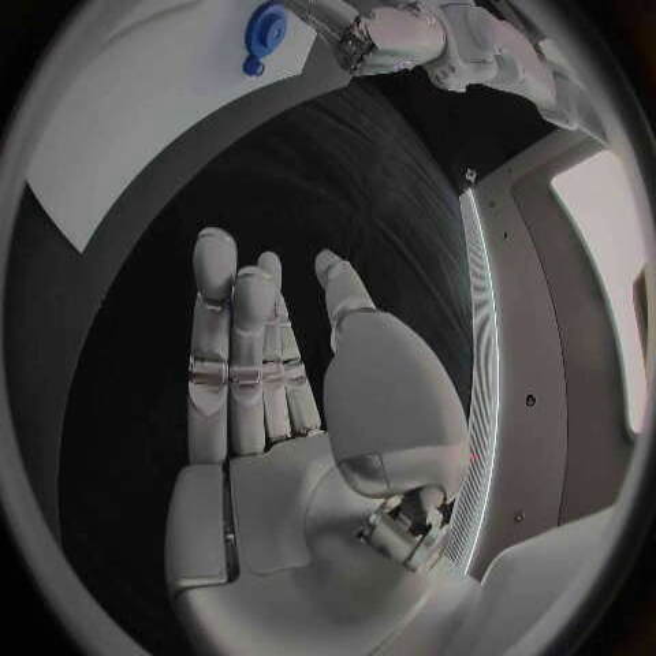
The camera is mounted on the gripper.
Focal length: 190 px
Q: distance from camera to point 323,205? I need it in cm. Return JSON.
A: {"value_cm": 72.8}
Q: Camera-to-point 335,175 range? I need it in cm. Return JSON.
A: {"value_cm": 80.1}
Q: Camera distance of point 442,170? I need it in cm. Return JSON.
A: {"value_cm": 205.0}
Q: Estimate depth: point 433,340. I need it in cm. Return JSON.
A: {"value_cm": 102.7}
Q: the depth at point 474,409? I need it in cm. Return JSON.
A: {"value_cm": 115.2}
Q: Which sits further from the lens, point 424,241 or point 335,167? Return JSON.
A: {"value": "point 424,241"}
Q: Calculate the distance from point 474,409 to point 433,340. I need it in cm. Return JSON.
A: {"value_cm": 74.9}
